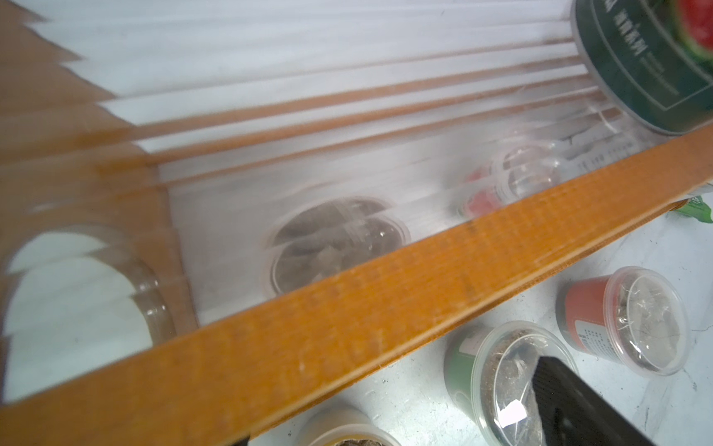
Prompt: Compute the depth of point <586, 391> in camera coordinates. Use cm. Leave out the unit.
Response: 7.3

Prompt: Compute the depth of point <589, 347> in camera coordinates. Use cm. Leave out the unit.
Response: 23.0

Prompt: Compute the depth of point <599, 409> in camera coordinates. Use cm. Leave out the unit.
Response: 6.8

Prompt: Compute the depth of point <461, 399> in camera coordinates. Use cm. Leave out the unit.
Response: 19.5

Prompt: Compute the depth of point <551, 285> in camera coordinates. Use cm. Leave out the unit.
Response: 26.5

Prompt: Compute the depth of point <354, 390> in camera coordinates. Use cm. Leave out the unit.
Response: 20.6

